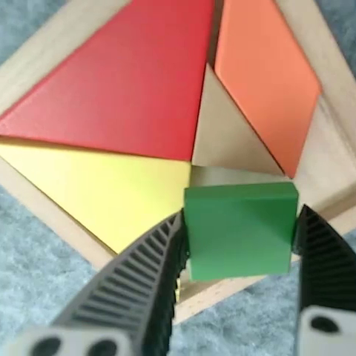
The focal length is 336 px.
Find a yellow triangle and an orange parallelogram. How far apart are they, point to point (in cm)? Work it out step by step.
Yellow triangle: pixel (98, 186), depth ≈ 11.9 cm
Orange parallelogram: pixel (265, 74), depth ≈ 10.4 cm
Gap across the image ≈ 6.6 cm
Depth gap = 11.9 - 10.4 = 1.5 cm
Straight-line distance = √(gap across the image² + depth gap²) = √(6.6² + 1.5²) = 6.8 cm
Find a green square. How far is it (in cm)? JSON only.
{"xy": [240, 230], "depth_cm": 11.1}
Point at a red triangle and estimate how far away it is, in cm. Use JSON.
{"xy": [128, 82], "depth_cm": 10.3}
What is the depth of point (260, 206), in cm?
10.6
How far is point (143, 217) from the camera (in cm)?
12.6
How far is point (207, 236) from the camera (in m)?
0.112
